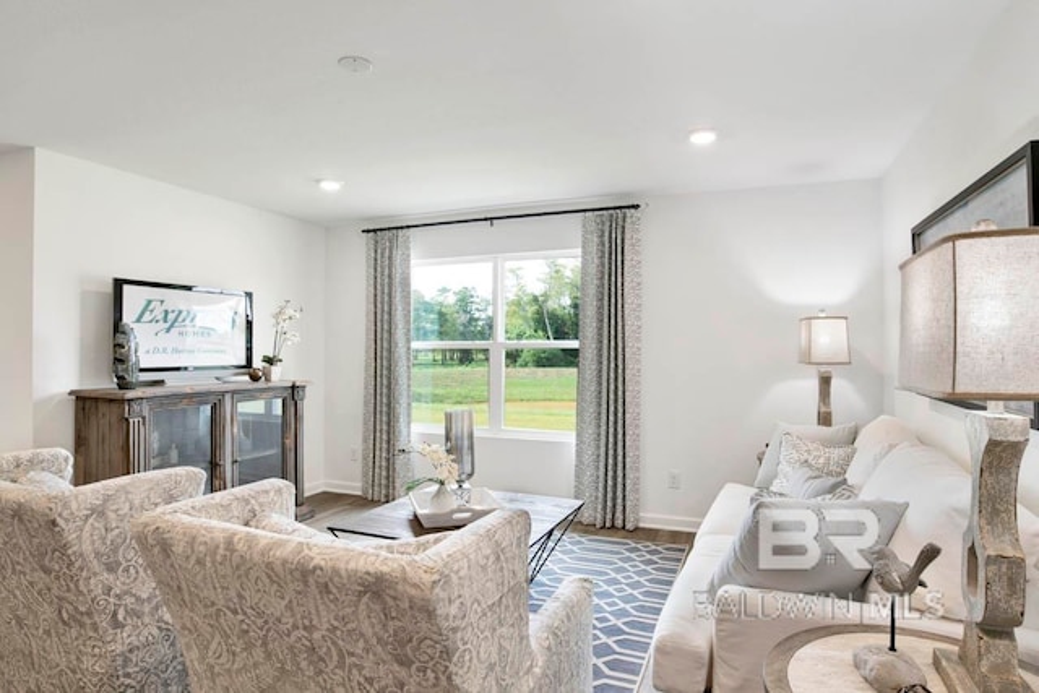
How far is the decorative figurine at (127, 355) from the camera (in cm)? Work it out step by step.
Edge pixels: (126, 322), (126, 389)
Real size ≈ 39.6 cm
Size in the image = 389 - 322 = 67 px
Focal length ≈ 600 px
Distance = focal length × real size / size in the image = 600 × 39.6 / 67 = 354.6 cm
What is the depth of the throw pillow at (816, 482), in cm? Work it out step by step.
Edge pixels: (789, 474), (846, 485)
Real size ≈ 24.4 cm
Size in the image = √((846 - 789)² + (485 - 474)²) = 58 px
Distance = focal length × real size / size in the image = 600 × 24.4 / 58 = 252.4 cm
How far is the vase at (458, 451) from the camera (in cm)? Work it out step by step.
Edge pixels: (458, 408), (460, 485)
Real size ≈ 40.3 cm
Size in the image = √((460 - 458)² + (485 - 408)²) = 77 px
Distance = focal length × real size / size in the image = 600 × 40.3 / 77 = 314.0 cm
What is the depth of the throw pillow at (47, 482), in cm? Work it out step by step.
Edge pixels: (21, 476), (71, 488)
Real size ≈ 15.6 cm
Size in the image = √((71 - 21)² + (488 - 476)²) = 51 px
Distance = focal length × real size / size in the image = 600 × 15.6 / 51 = 183.5 cm
